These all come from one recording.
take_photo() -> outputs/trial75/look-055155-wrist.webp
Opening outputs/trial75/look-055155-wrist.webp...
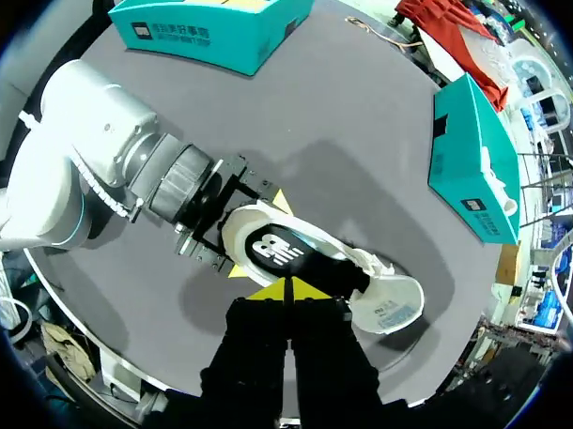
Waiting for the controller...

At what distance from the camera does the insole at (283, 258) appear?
24.2cm.
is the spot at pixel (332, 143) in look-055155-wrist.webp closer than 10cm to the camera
No.
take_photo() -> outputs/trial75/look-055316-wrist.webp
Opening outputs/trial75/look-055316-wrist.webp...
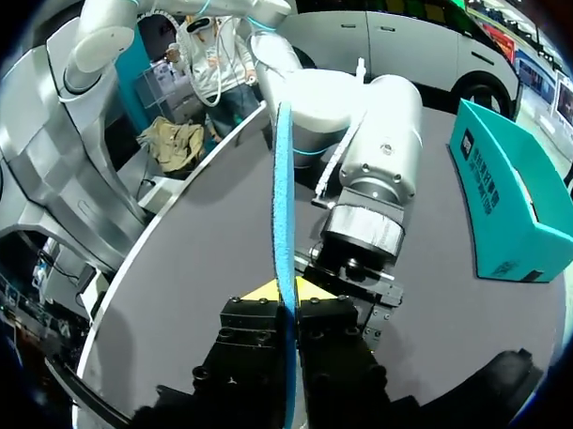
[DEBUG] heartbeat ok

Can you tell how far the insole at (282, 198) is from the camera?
9.3cm.
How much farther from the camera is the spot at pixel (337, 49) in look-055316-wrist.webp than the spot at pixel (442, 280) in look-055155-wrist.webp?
124.6cm.
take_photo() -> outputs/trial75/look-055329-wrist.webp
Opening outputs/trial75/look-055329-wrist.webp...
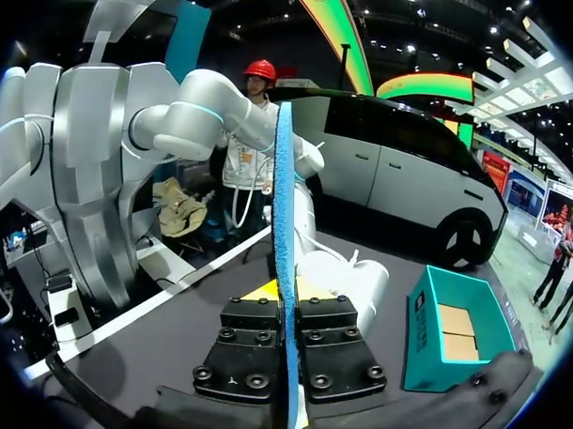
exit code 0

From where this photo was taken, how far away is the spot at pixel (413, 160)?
195.1cm.
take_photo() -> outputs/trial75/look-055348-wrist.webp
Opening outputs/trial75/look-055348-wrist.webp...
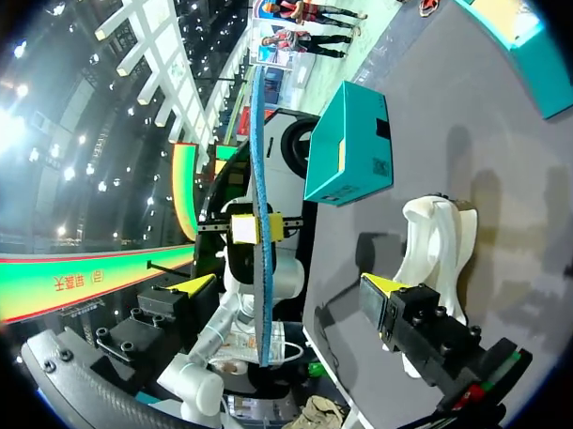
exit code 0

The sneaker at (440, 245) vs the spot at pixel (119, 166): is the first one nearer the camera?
Yes.
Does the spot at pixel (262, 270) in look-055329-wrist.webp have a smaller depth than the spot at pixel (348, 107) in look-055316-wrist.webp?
No.
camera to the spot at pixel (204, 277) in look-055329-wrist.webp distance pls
56.0cm.
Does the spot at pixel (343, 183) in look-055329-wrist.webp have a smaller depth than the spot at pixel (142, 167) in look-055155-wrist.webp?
No.
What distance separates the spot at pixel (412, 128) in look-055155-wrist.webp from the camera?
33.6cm.
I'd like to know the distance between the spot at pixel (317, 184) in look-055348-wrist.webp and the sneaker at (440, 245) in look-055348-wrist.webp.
62.5cm.
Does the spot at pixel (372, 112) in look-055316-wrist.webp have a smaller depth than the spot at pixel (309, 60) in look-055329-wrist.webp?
Yes.
